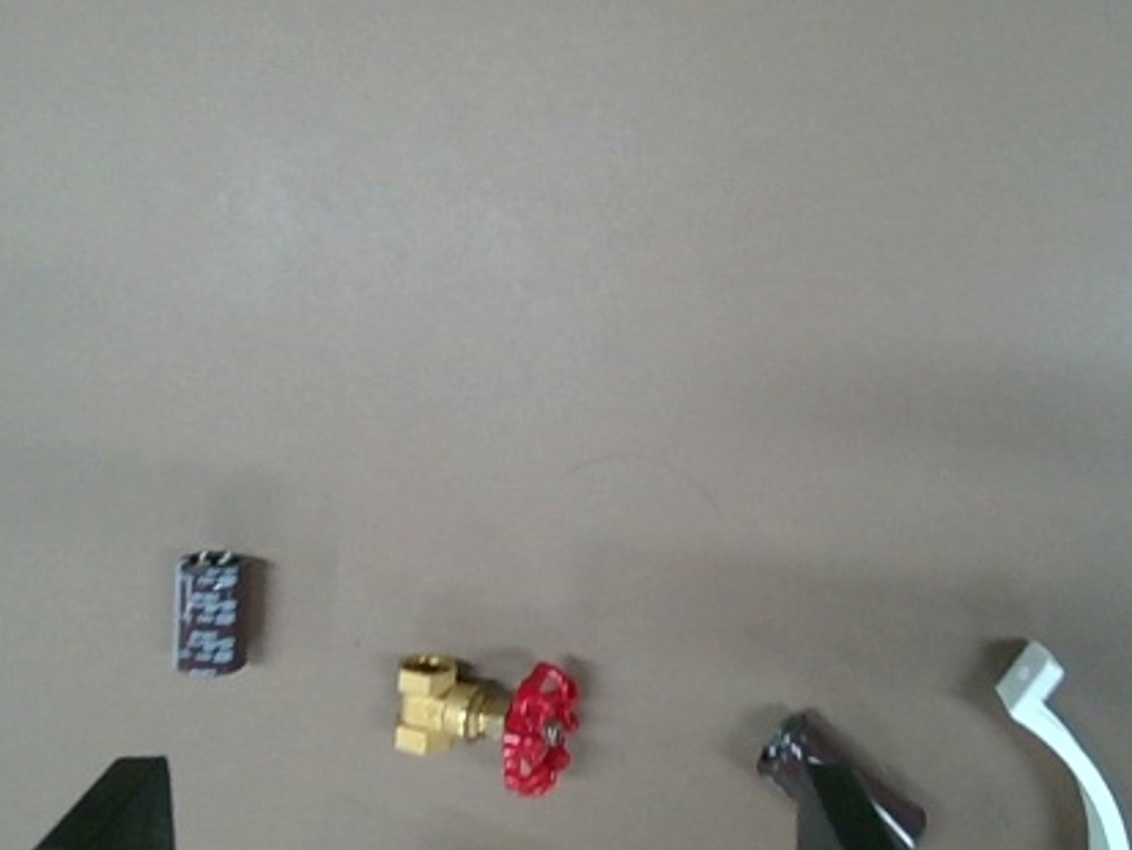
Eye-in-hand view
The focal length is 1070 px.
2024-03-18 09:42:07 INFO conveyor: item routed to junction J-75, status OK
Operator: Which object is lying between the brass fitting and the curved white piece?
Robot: a shiny dark cylinder
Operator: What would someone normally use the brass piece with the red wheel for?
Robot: controlling the flow of water
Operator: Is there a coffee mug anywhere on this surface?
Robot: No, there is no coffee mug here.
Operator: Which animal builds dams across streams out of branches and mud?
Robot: a beaver
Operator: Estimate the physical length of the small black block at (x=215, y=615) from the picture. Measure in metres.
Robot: 0.051
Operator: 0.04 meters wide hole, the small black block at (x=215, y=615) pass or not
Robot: Yes
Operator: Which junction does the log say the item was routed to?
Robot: The item was routed to junction J-75.
